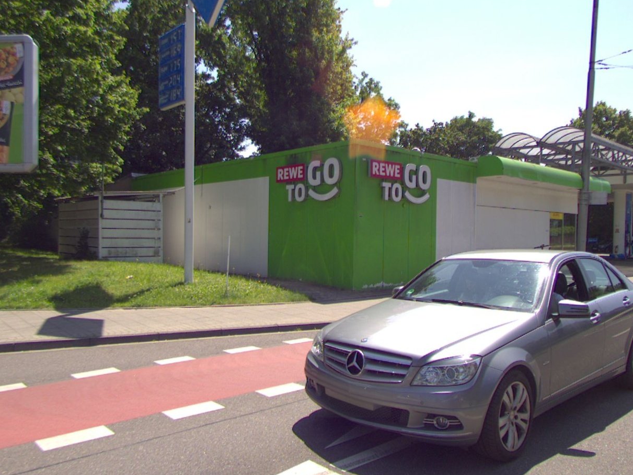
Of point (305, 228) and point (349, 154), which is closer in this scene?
point (349, 154)

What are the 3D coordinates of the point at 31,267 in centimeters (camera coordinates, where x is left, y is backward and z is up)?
(752, -1338, -76)

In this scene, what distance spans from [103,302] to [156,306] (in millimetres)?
1089

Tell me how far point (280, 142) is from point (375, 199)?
1860cm

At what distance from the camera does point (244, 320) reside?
9.00 metres

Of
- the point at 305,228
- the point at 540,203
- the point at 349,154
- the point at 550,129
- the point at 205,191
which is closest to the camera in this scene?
the point at 349,154

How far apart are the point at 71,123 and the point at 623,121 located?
61.1 metres

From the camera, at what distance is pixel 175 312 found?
9.75m

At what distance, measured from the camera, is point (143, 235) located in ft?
56.1

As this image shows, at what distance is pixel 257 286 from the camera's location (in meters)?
12.6

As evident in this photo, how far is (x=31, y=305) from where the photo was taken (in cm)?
975

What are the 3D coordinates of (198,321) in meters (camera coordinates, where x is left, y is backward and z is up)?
(2.02, -8.76, -1.39)

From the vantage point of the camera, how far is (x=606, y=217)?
59630 millimetres

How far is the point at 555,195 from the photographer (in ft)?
71.4

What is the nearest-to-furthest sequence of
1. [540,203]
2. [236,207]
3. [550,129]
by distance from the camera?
1. [236,207]
2. [540,203]
3. [550,129]

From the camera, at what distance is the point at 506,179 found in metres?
19.0

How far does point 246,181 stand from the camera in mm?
16798

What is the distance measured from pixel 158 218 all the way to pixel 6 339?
568 inches

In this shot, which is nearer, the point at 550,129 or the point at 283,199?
the point at 283,199

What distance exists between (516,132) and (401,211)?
45.7ft

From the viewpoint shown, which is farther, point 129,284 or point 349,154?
point 349,154

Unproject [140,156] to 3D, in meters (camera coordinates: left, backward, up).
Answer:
(10.93, -31.75, 4.85)

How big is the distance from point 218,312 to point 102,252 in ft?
26.9
